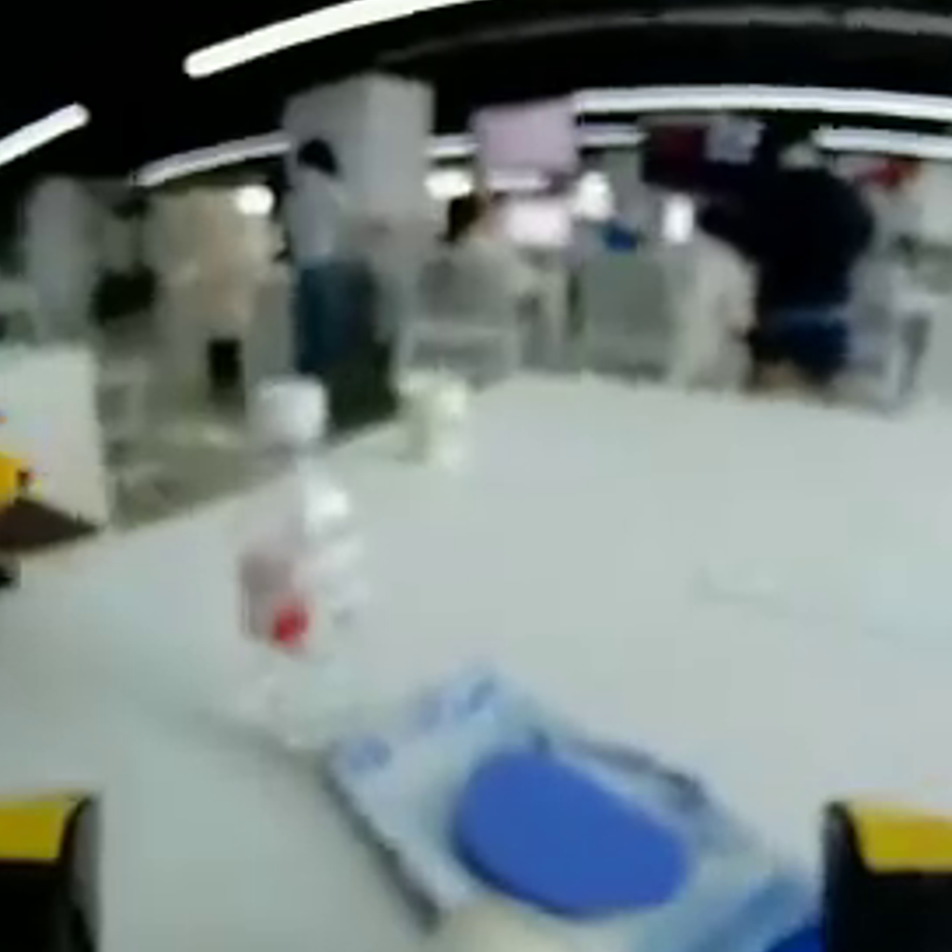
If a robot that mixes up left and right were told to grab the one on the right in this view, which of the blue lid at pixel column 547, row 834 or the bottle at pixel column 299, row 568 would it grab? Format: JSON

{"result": "the bottle"}

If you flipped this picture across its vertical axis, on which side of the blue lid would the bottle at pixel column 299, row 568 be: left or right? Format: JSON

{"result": "right"}

